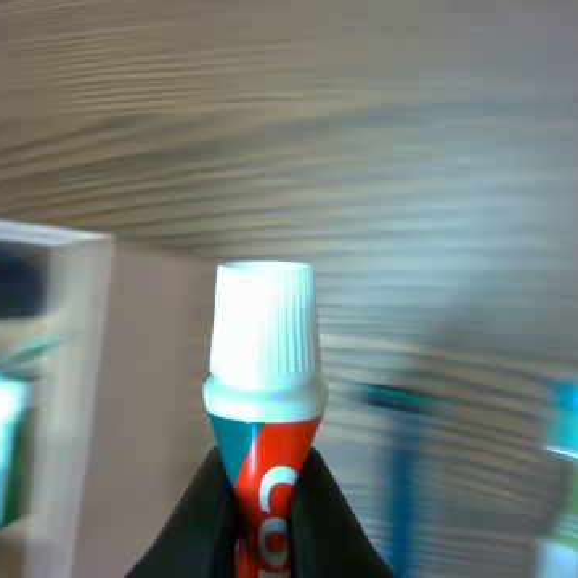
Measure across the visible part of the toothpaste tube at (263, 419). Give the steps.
Real span ~ 1.7 cm
Edge pixels: (211, 419), (320, 419)
Span in pixels = 320 - 211 = 109 px
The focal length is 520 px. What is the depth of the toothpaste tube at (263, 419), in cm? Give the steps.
Depth = focal length * real span / span in pixels = 520 * 1.7 / 109 = 8.1 cm
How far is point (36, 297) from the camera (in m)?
0.312
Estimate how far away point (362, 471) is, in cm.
25.7
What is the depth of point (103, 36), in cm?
32.1
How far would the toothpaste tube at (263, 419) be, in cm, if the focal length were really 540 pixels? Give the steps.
Depth = focal length * real span / span in pixels = 540 * 1.7 / 109 = 8.4 cm
